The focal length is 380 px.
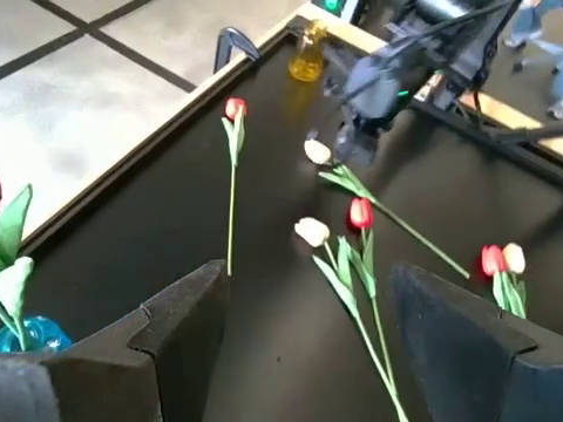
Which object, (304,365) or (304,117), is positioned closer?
(304,365)

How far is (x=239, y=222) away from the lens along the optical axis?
560mm

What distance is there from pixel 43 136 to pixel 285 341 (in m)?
1.593

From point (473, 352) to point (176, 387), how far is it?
0.054m

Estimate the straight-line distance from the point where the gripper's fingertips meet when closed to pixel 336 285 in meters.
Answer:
0.430

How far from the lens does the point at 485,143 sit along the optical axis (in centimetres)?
79.3

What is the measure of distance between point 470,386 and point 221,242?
479 mm

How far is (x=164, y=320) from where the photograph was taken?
6.7cm

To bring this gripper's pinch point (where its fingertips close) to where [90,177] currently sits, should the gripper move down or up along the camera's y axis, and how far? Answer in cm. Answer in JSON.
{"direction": "up", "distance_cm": 6.7}

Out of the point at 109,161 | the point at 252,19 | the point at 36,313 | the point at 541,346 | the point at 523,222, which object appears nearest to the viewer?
the point at 541,346

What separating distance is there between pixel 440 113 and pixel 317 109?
10.83 inches

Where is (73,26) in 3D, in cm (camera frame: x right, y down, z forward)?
(-113.0, -100.3, 204.4)

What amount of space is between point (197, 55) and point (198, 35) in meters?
0.196

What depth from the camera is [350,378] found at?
467mm

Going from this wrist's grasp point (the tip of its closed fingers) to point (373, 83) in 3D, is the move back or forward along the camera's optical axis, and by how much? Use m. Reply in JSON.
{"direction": "forward", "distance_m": 0.301}

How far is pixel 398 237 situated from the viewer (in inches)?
23.95

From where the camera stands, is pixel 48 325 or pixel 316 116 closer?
pixel 48 325

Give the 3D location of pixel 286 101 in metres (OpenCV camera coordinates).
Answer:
(0.010, -0.211, 0.733)

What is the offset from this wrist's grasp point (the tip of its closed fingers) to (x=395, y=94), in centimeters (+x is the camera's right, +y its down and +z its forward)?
(11.3, -14.5, 29.7)

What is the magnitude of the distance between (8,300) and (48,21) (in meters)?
2.354

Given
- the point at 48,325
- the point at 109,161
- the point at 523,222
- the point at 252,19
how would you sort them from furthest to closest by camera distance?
the point at 252,19
the point at 523,222
the point at 109,161
the point at 48,325

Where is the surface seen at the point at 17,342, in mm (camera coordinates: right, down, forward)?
(-216, 108, 305)

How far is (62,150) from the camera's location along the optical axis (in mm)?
1585

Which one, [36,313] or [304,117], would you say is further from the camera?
[304,117]

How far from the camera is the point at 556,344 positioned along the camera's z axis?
0.205 ft

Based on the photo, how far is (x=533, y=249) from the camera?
658mm

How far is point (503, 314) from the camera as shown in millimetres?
74
